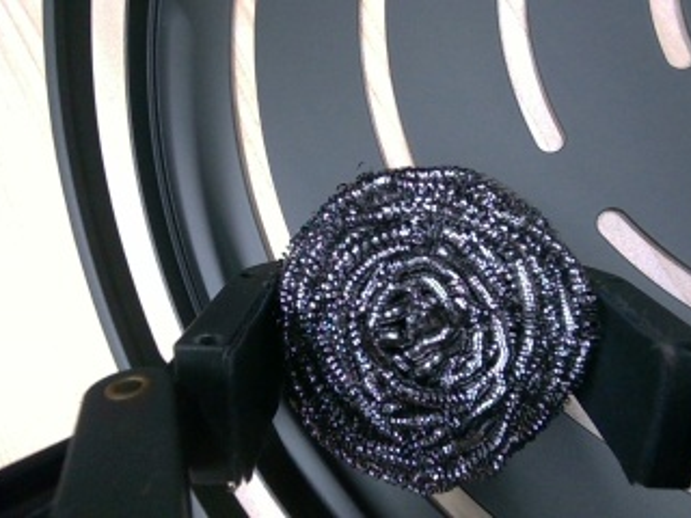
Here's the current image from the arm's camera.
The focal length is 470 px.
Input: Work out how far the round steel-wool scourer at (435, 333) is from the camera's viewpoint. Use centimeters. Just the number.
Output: 6.4
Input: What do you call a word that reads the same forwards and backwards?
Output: It is called a palindrome.
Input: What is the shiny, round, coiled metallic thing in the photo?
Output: It is a metal scouring pad.
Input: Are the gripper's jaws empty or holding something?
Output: Holding something
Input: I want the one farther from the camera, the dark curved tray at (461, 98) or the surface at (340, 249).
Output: dark curved tray at (461, 98)
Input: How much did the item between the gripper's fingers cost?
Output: Can't tell from the photo
